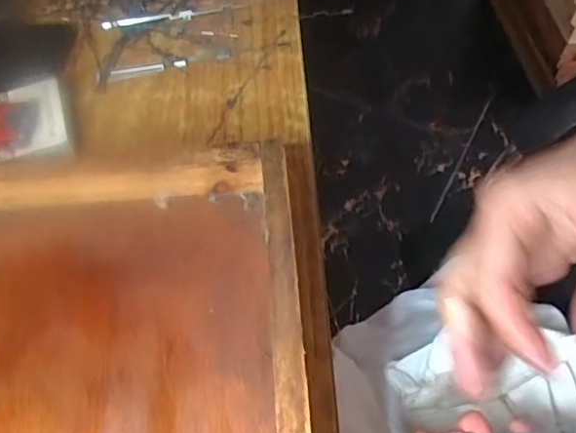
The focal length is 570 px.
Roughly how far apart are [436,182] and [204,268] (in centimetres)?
100.8

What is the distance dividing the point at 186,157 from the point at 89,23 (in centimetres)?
20.6

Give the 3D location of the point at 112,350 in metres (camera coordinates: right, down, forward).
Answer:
(-0.078, 0.058, 0.253)

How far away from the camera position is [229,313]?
10.15 inches

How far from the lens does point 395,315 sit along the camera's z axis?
1.672 ft

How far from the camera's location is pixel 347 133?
4.020 feet

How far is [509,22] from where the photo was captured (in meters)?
1.355

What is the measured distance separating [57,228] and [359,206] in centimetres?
94.0

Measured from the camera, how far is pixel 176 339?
254mm

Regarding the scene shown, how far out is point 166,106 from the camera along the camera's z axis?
0.365 metres

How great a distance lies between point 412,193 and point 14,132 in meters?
0.970

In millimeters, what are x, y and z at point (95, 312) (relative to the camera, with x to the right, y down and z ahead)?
(-89, 43, 261)

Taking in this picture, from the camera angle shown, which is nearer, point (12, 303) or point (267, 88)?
point (12, 303)

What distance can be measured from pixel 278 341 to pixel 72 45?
0.292 metres

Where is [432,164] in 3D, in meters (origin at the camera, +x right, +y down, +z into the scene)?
(0.306, -0.117, 1.229)

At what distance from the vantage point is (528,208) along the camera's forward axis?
0.888 ft

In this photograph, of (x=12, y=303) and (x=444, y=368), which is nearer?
(x=12, y=303)

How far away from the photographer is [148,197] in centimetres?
28.5

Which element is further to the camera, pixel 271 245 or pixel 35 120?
pixel 35 120

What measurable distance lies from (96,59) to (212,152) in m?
0.179

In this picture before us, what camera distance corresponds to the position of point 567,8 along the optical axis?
1.057 metres

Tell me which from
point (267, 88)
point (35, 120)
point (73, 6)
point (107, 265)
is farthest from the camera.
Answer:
point (73, 6)

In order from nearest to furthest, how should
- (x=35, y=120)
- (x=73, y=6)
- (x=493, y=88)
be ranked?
(x=35, y=120)
(x=73, y=6)
(x=493, y=88)
